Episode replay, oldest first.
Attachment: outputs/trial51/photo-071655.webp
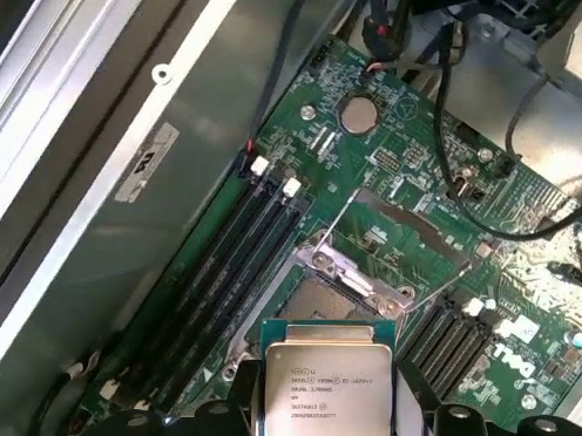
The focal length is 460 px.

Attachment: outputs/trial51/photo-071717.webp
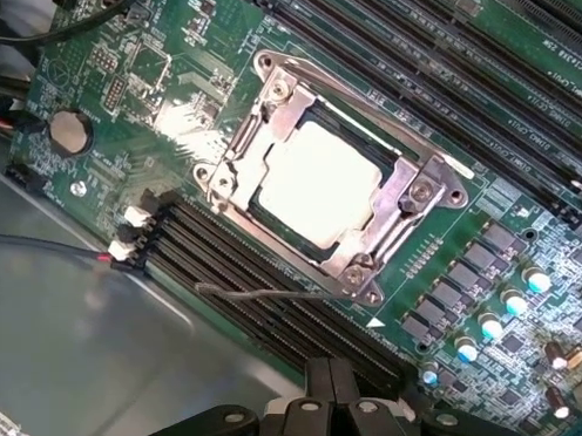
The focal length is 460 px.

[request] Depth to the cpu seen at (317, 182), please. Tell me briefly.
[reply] Depth: 19.0 cm.
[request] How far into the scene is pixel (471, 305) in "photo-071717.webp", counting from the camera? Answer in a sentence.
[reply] The camera is 19.2 cm from pixel (471, 305) in "photo-071717.webp".
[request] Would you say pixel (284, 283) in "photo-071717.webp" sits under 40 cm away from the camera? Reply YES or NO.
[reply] YES
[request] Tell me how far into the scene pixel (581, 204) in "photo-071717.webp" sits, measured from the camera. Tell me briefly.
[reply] Roughly 16.7 cm.
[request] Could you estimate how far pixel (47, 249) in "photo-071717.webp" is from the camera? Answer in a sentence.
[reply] The depth is 21.3 cm.
